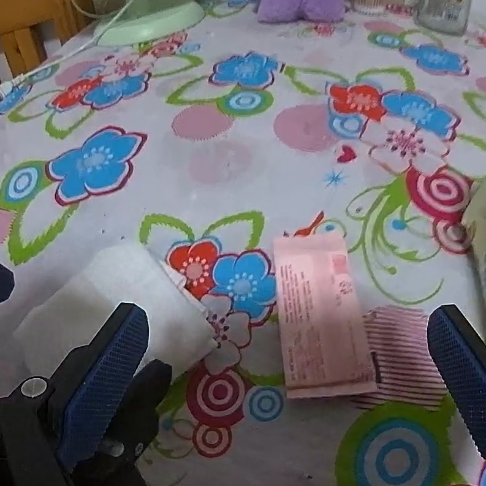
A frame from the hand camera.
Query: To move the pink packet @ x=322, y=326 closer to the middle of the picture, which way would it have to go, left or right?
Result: Left
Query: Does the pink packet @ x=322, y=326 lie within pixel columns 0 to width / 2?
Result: No
